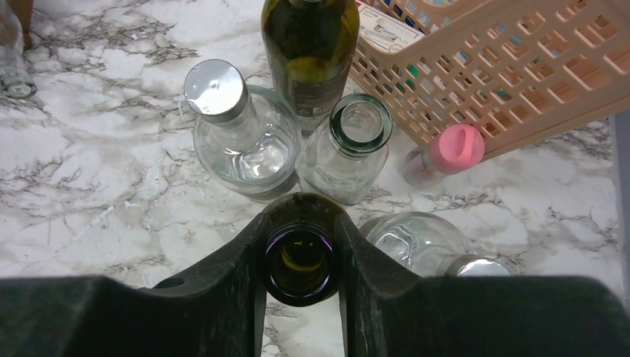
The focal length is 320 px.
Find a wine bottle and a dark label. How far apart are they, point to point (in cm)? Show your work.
Wine bottle: at (309, 26), depth ≈ 20.8 cm
Dark label: at (318, 96), depth ≈ 27.9 cm
Gap in the image plane ≈ 2.7 cm
Depth gap = 27.9 - 20.8 = 7.1 cm
Total distance = √(gap in the image plane² + depth gap²) = √(2.7² + 7.1²) = 7.6 cm
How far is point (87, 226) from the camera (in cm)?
38.8
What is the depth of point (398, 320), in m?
0.048
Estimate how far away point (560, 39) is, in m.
0.183
